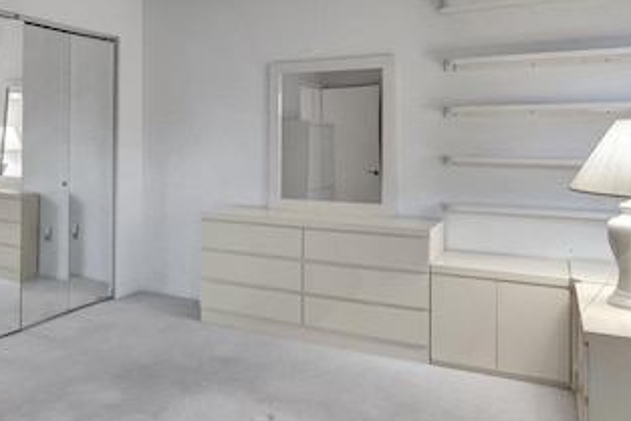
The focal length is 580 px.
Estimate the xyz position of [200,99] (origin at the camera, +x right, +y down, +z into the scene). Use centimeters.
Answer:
(-96, -92, 462)

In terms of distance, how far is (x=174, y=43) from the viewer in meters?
4.64

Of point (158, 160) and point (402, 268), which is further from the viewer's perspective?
point (158, 160)

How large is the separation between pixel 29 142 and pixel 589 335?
3.42 meters

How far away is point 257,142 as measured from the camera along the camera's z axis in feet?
14.7

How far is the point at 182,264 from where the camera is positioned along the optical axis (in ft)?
15.9

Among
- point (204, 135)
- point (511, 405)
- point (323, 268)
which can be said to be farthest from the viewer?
point (204, 135)

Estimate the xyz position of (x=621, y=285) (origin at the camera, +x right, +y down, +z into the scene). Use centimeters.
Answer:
(131, 30, 282)

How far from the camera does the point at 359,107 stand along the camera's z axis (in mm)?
4138

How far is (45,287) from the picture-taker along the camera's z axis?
13.3ft

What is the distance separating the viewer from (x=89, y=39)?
4.26m

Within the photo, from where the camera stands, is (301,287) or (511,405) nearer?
(511,405)

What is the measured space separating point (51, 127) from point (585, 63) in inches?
139

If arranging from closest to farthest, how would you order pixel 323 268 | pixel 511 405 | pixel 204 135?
pixel 511 405
pixel 323 268
pixel 204 135

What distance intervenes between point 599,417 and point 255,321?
2190 millimetres

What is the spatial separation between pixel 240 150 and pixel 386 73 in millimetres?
1291

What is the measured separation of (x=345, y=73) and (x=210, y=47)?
1183mm

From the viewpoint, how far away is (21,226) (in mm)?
3777

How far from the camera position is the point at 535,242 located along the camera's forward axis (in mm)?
3826

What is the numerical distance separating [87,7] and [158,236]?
6.55ft

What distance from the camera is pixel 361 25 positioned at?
4061mm

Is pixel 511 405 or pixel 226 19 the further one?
pixel 226 19

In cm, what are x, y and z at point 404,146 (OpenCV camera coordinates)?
(58, -46, 406)
